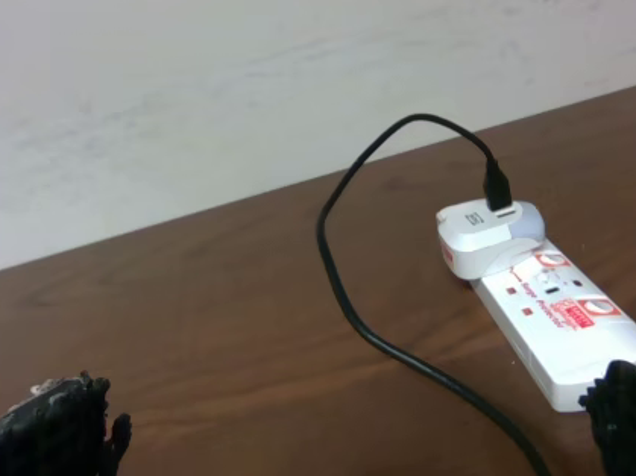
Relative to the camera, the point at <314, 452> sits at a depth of 28.6 cm.
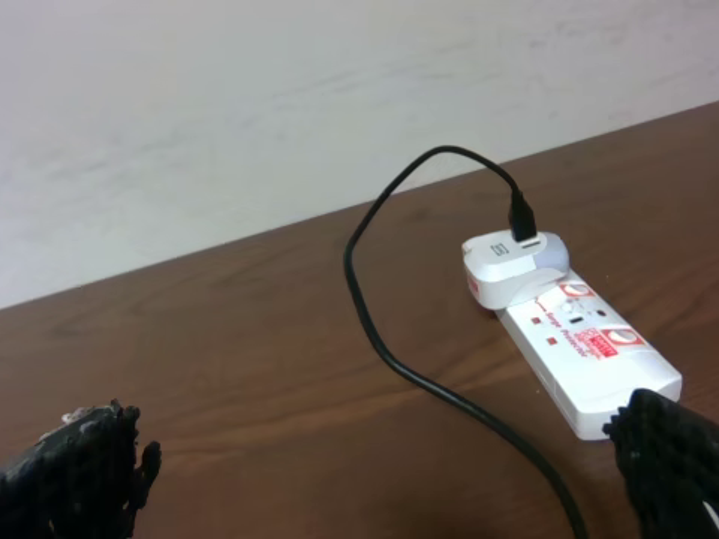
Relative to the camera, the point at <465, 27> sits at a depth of 53.7 cm.
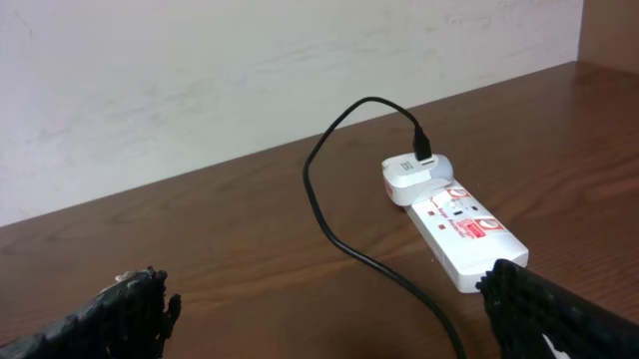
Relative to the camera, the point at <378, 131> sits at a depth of 56.8 cm.
